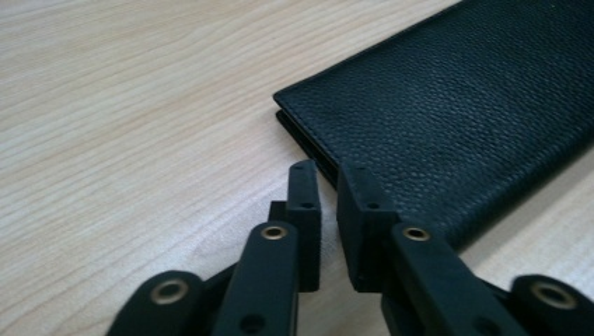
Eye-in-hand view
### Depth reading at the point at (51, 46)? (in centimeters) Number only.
18

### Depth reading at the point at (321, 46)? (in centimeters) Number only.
17

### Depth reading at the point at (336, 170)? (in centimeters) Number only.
10

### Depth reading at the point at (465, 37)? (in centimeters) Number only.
15

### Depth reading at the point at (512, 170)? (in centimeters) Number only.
10

